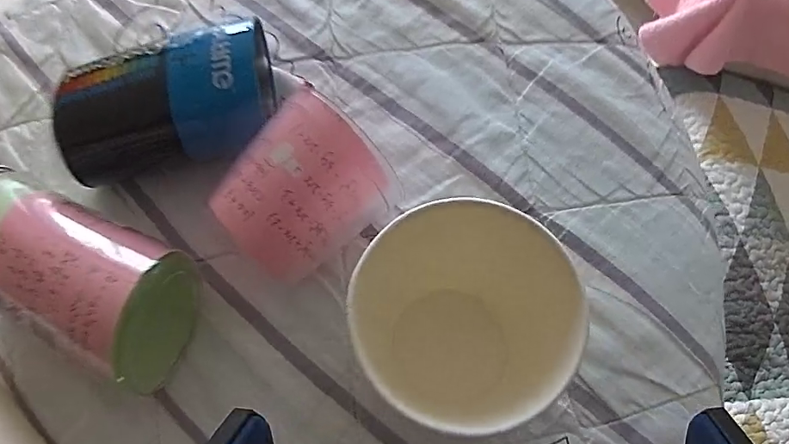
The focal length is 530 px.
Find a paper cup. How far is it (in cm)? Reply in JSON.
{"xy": [468, 320], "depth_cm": 24.0}
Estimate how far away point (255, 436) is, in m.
0.108
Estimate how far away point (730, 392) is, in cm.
62.6
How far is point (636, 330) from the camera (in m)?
0.254
